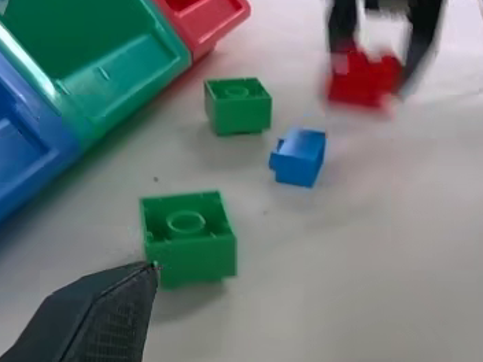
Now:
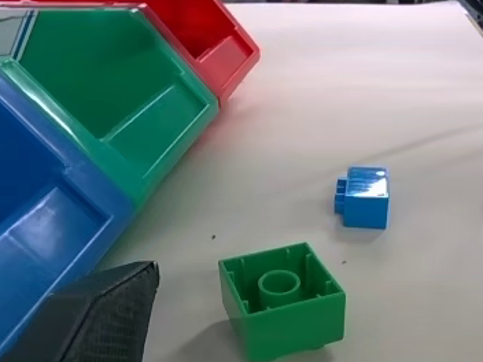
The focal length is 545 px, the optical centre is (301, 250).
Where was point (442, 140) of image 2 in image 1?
[398, 112]
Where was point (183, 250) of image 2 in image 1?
[128, 187]
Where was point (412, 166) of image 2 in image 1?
[359, 134]
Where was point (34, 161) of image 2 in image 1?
out of view
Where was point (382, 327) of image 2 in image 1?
[277, 270]
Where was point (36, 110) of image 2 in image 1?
out of view
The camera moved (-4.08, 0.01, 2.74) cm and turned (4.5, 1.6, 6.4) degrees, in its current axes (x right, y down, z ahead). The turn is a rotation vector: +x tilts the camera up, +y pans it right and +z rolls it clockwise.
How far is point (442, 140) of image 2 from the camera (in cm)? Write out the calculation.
In image 1: (398, 112)
Lens distortion: small
Without the rotation = (398, 112) rotated by (-4.5, -1.6, -6.4) degrees = (368, 148)
Parallax in x = 368 - 442 = -74 px
Pixels from centre = 368 - 301 = 67 px
Depth = (focal length * move right - pixels from centre * move ahead) / parallax = (545 * (-4.08) - 67 * 2.74) / (-74) = (-2223.6 - 183.58) / (-74) = -2407.18 / (-74) = 32.5 cm
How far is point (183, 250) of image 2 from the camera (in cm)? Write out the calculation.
In image 1: (128, 187)
Lens distortion: small
Without the rotation = (128, 187) rotated by (-4.5, -1.6, -6.4) degrees = (108, 250)
Parallax in x = 108 - 183 = -75 px
Pixels from centre = 108 - 301 = -193 px
Depth = (focal length * move right - pixels from centre * move ahead) / parallax = (545 * (-4.08) - (-193) * 2.74) / (-75) = (-2223.6 - (-528.82)) / (-75) = -1694.78 / (-75) = 22.6 cm
